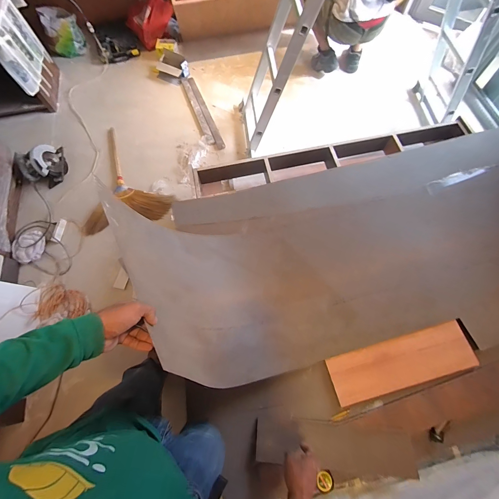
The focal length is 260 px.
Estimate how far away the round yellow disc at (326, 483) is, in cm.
80.7
